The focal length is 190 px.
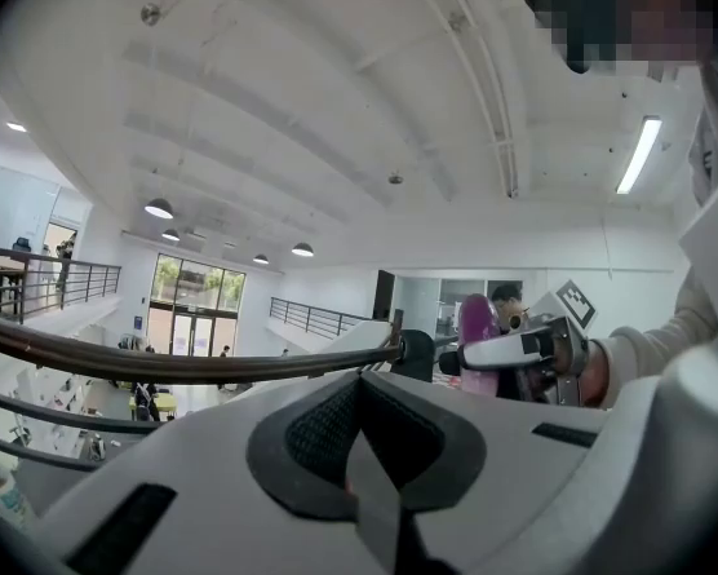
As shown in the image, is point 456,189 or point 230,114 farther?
point 456,189

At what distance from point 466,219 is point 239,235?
607.8cm

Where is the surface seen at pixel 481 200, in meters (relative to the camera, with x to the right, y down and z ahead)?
(2.062, -1.429, 2.744)

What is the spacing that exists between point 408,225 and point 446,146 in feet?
5.595

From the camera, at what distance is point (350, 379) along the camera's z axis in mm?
98

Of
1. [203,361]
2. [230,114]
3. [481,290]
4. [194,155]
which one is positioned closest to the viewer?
[203,361]

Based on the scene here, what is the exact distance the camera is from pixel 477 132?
5.426ft

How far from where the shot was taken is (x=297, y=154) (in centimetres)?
266.2

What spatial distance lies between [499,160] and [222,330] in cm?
789.0

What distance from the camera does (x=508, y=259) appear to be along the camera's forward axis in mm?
2396

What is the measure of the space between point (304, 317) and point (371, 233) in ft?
10.048

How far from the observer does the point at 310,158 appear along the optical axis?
2.737 meters

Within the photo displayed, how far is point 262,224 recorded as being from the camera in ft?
16.283

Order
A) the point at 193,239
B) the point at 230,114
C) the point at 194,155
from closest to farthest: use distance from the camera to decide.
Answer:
the point at 230,114, the point at 194,155, the point at 193,239

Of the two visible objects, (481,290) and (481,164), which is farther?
(481,290)

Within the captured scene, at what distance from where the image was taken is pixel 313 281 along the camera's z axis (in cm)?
548.4

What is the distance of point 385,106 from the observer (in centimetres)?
160.8

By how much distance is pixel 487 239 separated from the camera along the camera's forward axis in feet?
8.636

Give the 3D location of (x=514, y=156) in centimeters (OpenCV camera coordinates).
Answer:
(184.0, -149.7, 160.7)

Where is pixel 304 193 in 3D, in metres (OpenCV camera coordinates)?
(-1.175, -2.001, 3.748)

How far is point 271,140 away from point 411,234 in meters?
2.927

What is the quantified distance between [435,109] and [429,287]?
380.0cm
